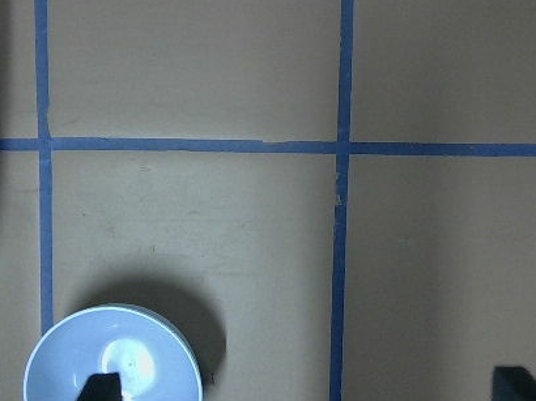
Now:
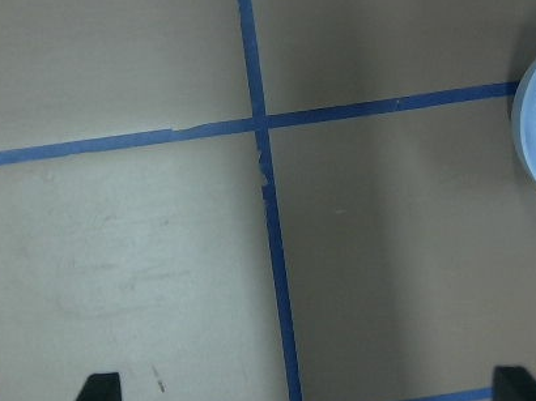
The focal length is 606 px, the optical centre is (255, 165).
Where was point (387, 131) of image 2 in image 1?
[458, 173]
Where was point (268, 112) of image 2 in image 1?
[352, 139]
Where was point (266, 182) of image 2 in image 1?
[339, 202]
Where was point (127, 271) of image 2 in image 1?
[200, 263]
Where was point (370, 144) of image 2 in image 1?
[441, 182]
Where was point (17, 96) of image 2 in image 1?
[132, 91]
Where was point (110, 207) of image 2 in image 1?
[195, 202]
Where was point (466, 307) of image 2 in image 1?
[509, 351]
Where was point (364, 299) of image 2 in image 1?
[413, 327]
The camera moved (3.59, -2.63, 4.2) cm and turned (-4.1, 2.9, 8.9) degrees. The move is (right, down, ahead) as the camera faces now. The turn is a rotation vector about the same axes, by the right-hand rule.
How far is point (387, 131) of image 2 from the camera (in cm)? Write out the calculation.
Match in image 1: (458, 173)
Lens distortion: small
Without the rotation = (458, 173) rotated by (4.1, -2.9, -8.9) degrees = (421, 101)
Shift in x = 421 - 387 = 34 px
Pixels from centre = 421 - 255 = 166 px
Depth = (focal length · move right - pixels from centre · move ahead) / shift = (606 · 3.59 - 166 · 4.2) / 34 = (2175.54 - 697.2) / 34 = 1478.34 / 34 = 43.5 cm
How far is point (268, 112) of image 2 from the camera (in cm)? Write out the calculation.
Match in image 1: (352, 139)
Lens distortion: small
Without the rotation = (352, 139) rotated by (4.1, -2.9, -8.9) degrees = (313, 83)
Shift in x = 313 - 268 = 45 px
Pixels from centre = 313 - 255 = 58 px
Depth = (focal length · move right - pixels from centre · move ahead) / shift = (606 · 3.59 - 58 · 4.2) / 45 = (2175.54 - 243.6) / 45 = 1931.94 / 45 = 42.9 cm
